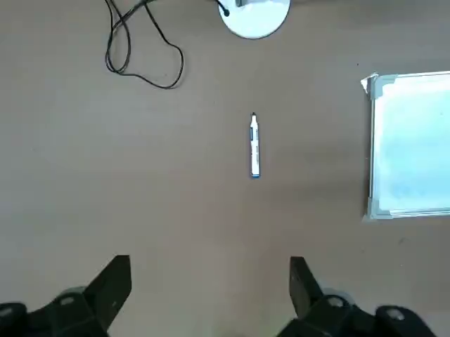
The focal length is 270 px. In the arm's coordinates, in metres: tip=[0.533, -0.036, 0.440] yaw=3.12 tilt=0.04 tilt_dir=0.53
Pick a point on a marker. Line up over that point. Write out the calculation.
Marker: pixel (254, 124)
Spot straight below the gripper: (233, 165)
Offset right in the picture ≈ 0.042 m
Offset up in the picture ≈ 0.086 m
Picture right, in the arm's axes = (cos(yaw), sin(yaw)) = (cos(3.12), sin(3.12)) = (-1.000, 0.022)
Picture up, in the arm's axes = (-sin(yaw), cos(yaw)) = (-0.022, -1.000)
Move = offset right × picture right + offset up × picture up = 0.042 × (-1.000, 0.022) + 0.086 × (-0.022, -1.000) = (-0.044, -0.085) m
New position = tip + move = (0.533, -0.036) + (-0.044, -0.085) = (0.489, -0.121) m
Length of the move = √((-0.044)² + (-0.085)²) = 0.096 m
Lined up already (within 0.02 m)? 0.096 ≥ 0.02, so no
